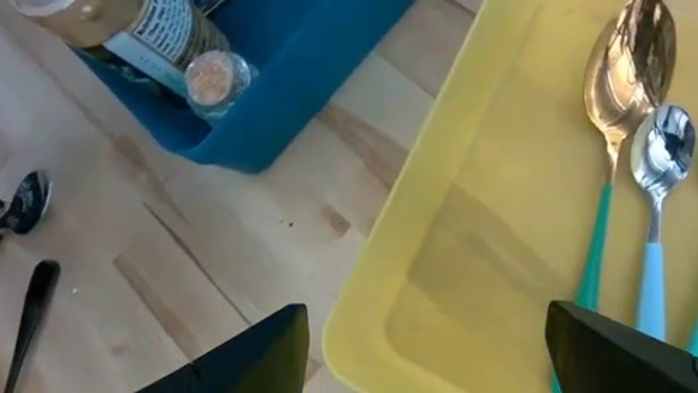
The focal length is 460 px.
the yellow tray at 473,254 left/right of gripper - Right.
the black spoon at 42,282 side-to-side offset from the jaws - Left 10.1 inches.
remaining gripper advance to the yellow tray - 5.6 inches.
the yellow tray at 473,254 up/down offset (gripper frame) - Down 1.4 inches.
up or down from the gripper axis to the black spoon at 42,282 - Down.
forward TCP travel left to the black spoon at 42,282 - 7.5 inches.
